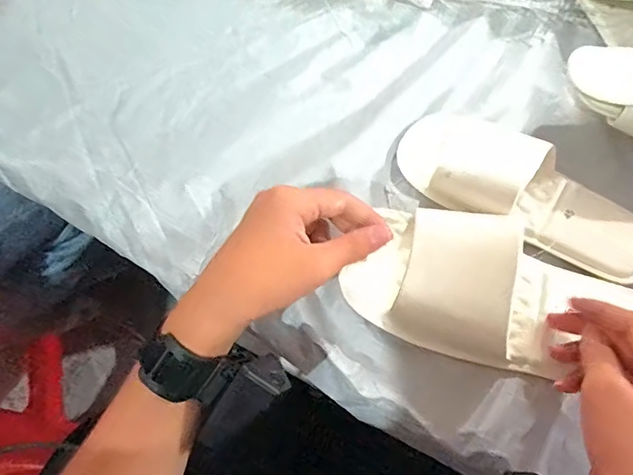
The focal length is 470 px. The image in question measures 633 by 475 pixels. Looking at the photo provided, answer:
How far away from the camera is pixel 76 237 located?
0.617m

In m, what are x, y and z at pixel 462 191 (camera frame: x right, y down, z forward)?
(0.125, -0.039, 0.399)

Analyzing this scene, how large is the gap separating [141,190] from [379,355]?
0.257 metres

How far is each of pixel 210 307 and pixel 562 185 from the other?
33.1 centimetres

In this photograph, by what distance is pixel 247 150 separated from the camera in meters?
0.451

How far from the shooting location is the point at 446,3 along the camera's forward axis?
519 millimetres

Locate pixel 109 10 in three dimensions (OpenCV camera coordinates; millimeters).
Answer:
(-225, -247, 526)

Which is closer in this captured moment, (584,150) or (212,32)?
(584,150)

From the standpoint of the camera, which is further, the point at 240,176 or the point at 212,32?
the point at 212,32

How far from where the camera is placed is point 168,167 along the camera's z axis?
44.6 cm

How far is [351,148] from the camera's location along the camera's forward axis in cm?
44.8

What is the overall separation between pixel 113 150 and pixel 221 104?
111 millimetres

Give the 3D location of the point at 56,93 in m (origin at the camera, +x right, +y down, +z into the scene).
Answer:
(-0.256, -0.142, 0.478)

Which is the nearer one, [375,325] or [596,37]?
[375,325]

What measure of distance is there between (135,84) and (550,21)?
448 mm

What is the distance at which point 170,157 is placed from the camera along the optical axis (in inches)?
17.74

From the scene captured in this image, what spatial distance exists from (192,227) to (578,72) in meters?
0.374

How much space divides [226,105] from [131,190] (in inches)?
4.88

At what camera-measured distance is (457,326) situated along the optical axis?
35.0cm

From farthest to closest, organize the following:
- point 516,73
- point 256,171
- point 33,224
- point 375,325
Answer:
point 33,224 > point 516,73 > point 256,171 > point 375,325

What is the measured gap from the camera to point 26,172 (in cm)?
45.7

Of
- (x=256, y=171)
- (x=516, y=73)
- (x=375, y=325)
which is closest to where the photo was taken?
(x=375, y=325)

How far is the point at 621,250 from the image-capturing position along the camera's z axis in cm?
40.1
